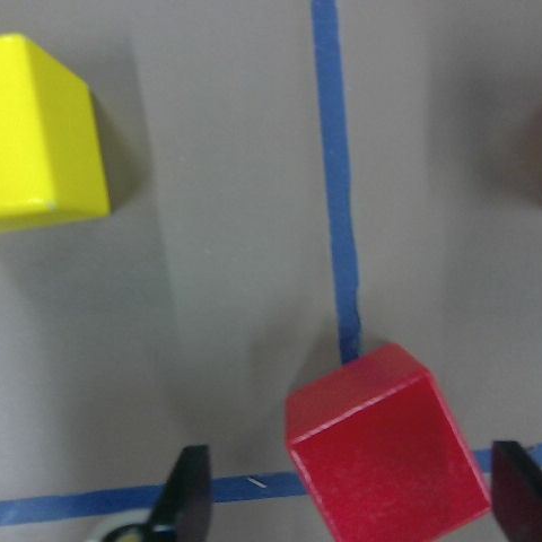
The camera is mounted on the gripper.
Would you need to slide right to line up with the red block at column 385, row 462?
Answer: yes
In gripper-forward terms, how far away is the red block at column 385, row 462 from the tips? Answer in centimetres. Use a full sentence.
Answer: For the fingertips to be even with the red block at column 385, row 462, the arm must advance 1.1 cm.
